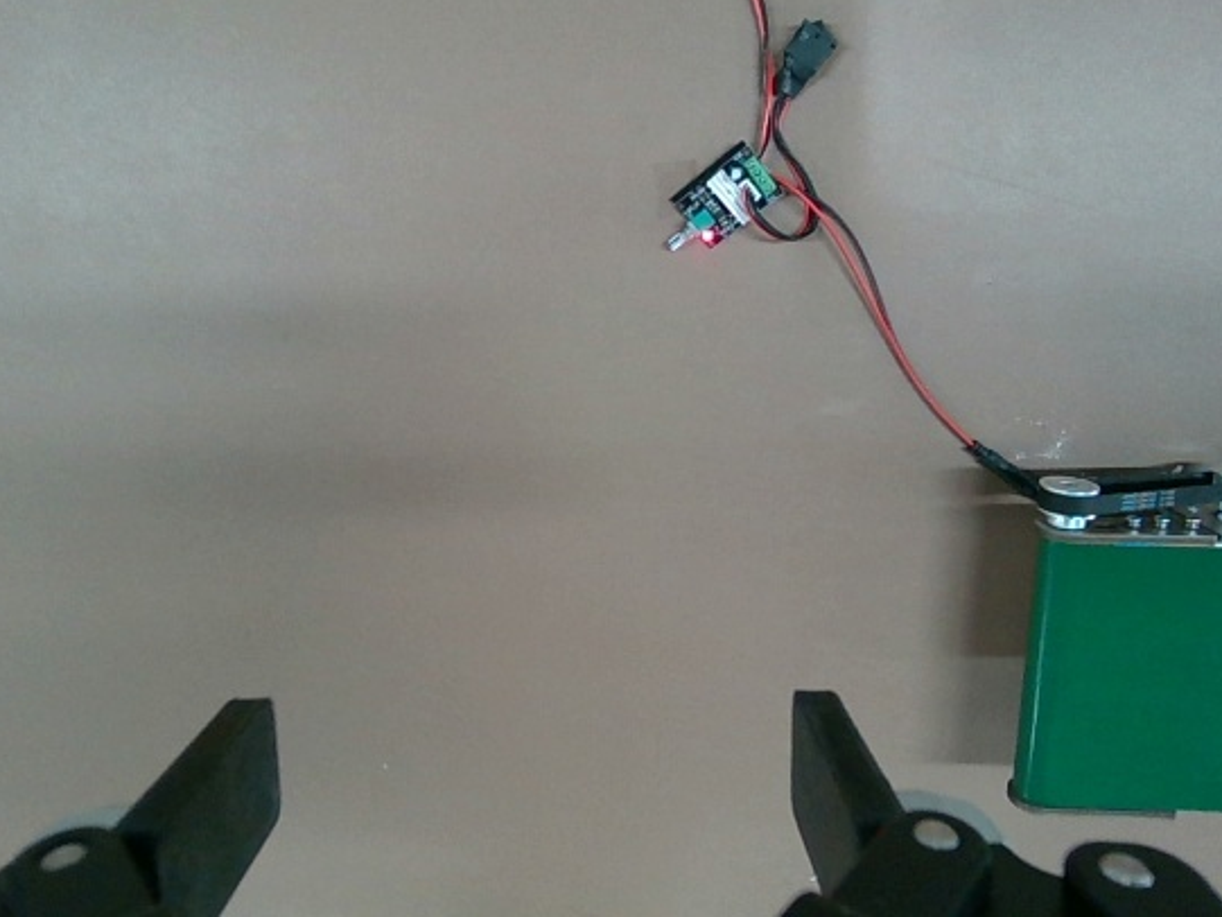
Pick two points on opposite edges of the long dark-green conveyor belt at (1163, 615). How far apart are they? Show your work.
Real size ~ 18.1 cm
Endpoints: (1161, 812), (1166, 469)
Size in the image = sqrt((1166 - 1161)**2 + (812 - 469)**2) = 343 px
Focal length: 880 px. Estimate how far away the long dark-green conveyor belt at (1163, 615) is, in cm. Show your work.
Depth = focal length * real size / size in the image = 880 * 18.1 / 343 = 46.4 cm
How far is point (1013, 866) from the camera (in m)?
0.105
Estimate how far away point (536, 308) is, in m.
0.494
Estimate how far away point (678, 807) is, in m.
0.551
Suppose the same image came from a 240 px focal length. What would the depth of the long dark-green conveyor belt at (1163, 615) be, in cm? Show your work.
Depth = focal length * real size / size in the image = 240 * 18.1 / 343 = 12.7 cm
